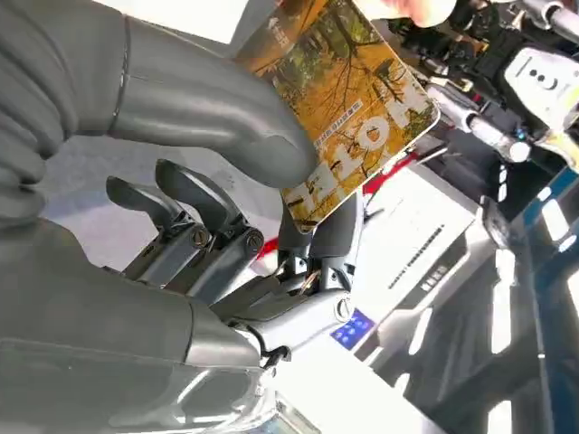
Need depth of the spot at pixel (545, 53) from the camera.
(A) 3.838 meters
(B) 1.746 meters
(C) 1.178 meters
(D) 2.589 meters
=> B
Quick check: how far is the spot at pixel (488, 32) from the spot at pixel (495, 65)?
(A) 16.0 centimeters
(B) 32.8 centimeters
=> A
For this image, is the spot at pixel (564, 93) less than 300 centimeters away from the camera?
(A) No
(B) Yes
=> B
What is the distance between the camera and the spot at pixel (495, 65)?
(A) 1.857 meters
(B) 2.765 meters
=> A
